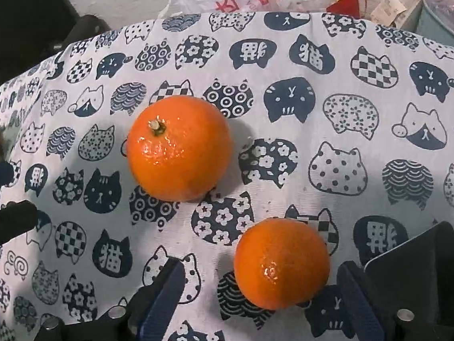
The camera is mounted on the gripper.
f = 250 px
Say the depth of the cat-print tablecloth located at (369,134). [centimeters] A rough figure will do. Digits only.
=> 16
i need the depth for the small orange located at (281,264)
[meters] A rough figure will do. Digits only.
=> 0.11
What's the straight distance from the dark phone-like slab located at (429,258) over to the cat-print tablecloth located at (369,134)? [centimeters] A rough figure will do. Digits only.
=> 9
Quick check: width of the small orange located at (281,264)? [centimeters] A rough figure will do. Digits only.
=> 5
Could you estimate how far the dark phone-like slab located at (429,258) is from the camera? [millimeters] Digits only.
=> 125
